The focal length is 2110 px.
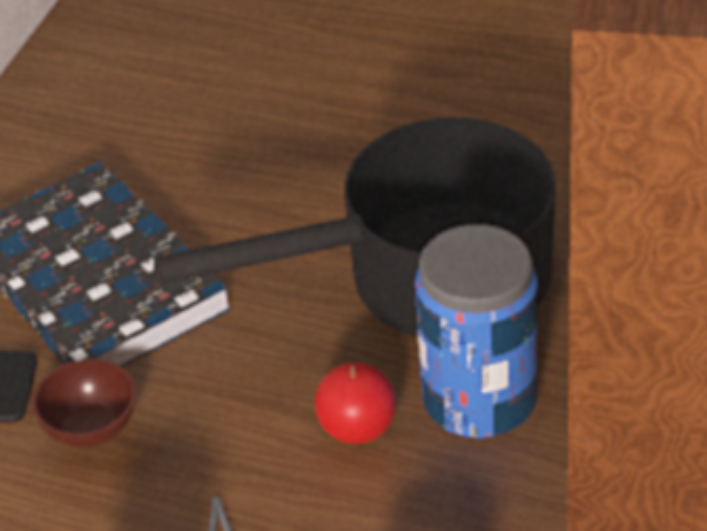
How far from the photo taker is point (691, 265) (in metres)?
1.211

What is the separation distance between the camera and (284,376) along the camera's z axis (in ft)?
5.525

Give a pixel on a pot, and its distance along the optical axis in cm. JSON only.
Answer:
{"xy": [408, 210], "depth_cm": 181.1}

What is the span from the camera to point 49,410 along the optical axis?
1.652 m

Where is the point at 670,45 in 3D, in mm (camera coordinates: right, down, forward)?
(166, -115, 1106)

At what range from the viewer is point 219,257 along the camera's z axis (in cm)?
162.2

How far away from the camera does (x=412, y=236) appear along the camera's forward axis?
1.788 m

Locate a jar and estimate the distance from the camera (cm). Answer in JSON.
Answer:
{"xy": [477, 330], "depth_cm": 153.9}

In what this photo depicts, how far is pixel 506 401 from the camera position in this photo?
1.597 meters

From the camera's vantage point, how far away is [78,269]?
175.2 centimetres

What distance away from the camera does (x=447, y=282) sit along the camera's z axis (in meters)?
1.538
